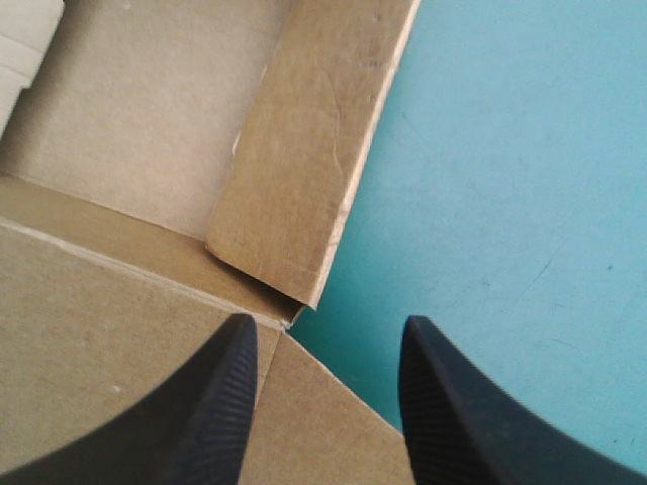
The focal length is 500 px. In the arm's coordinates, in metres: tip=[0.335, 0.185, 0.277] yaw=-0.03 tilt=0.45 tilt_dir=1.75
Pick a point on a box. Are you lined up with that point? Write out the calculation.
Box: pixel (119, 136)
Spot straight below the gripper: (353, 294)
Gap right in the picture ≈ -0.155 m
Gap up in the picture ≈ 0.099 m
Picture right, in the arm's axes = (cos(yaw), sin(yaw)) = (cos(-0.03), sin(-0.03)) = (1.000, -0.030)
Picture up, in the arm's axes = (-sin(yaw), cos(yaw)) = (0.030, 1.000)
Move = gap right * picture right + gap up * picture up = -0.155 * (1.000, -0.030) + 0.099 * (0.030, 1.000) = (-0.152, 0.104) m
Goal = tip + move = (0.335, 0.185) + (-0.152, 0.104) = (0.183, 0.289) m
Length of the move = sqrt((-0.152)^2 + 0.104^2) = 0.184 m
Lined up (within 0.02 m)? 0.184 >= 0.02, so no
